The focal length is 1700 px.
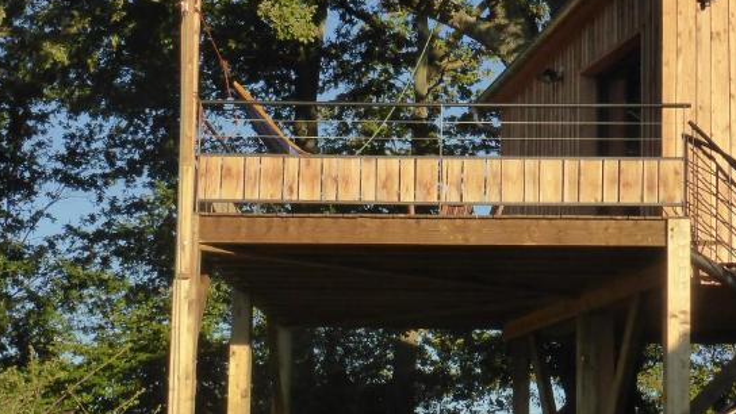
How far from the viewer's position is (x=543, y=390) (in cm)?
1930

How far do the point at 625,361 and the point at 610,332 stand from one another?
58.5 inches

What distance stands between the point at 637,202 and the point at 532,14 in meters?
12.3

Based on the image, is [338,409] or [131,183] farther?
[131,183]

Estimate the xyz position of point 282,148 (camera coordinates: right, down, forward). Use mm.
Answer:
(-788, -542, 15740)

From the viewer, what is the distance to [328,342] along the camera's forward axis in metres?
29.8

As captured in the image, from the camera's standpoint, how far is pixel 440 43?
103 feet

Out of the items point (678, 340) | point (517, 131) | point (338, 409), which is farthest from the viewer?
point (338, 409)

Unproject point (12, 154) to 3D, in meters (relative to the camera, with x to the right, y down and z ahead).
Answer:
(-6.22, -0.92, 30.37)

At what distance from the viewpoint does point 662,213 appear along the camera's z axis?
14586mm

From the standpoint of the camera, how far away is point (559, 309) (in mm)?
17857

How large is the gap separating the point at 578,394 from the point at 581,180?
4125 millimetres

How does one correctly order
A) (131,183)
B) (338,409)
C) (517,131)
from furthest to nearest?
1. (131,183)
2. (338,409)
3. (517,131)

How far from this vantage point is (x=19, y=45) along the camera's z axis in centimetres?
2600

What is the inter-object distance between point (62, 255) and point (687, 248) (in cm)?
1914

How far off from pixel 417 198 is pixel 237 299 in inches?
150

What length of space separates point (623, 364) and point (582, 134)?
384 centimetres

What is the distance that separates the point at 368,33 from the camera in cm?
3073

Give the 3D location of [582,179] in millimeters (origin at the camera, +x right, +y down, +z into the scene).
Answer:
(1768, -229, 13930)

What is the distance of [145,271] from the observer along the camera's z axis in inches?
1224

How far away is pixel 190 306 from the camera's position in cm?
1391

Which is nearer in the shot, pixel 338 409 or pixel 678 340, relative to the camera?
pixel 678 340

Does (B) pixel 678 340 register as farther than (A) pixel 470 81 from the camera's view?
No
